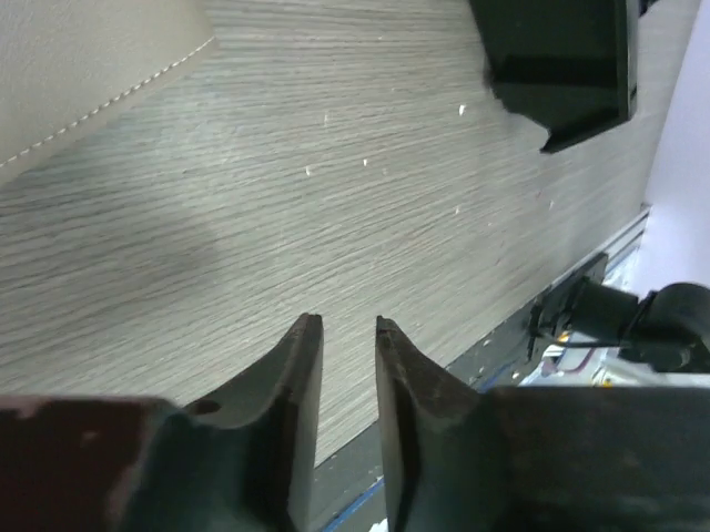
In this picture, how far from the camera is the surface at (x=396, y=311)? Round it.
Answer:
approximately 26 cm
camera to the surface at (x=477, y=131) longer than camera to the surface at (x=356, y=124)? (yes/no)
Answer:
yes
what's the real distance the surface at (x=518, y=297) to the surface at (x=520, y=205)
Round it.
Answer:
approximately 10 cm
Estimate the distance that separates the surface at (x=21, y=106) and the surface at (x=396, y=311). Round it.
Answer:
approximately 20 cm
